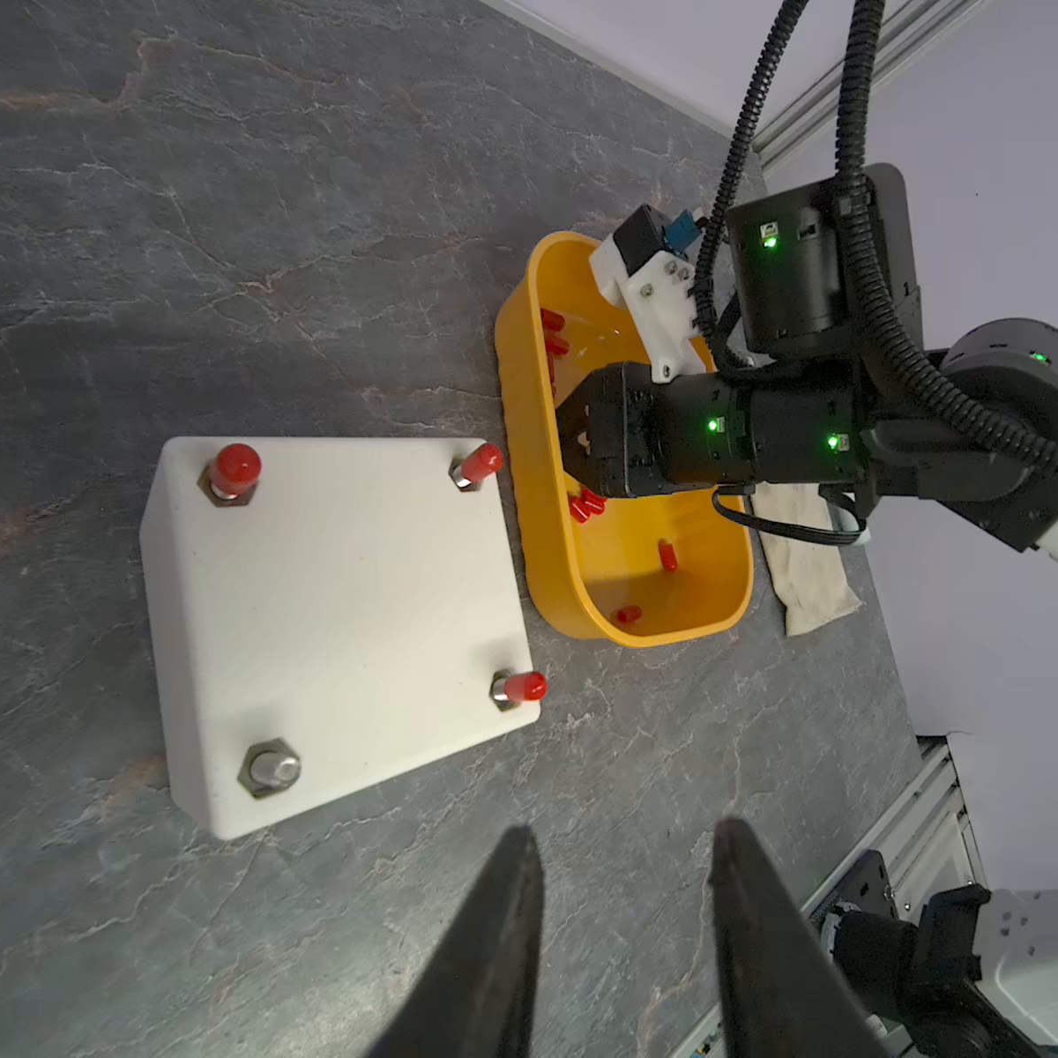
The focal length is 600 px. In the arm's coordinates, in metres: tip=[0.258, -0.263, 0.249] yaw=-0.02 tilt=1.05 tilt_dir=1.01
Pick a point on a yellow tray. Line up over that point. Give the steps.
Yellow tray: pixel (711, 582)
Where the gripper would land: (256, 804)
Error right in the image: about 0.259 m
Error up in the image: about 0.132 m
Image right, in the arm's axes = (cos(yaw), sin(yaw)) = (cos(-0.02), sin(-0.02)) = (1.000, -0.020)
Image up, in the arm's axes = (-sin(yaw), cos(yaw)) = (0.020, 1.000)
Move = error right * image right + error up * image up = 0.259 * (1.000, -0.020) + 0.132 * (0.020, 1.000) = (0.262, 0.127) m
Goal = tip + move = (0.258, -0.263) + (0.262, 0.127) = (0.520, -0.136) m
Length of the move = sqrt(0.262^2 + 0.127^2) = 0.291 m
Already lined up (within 0.02 m)? 0.291 >= 0.02, so no
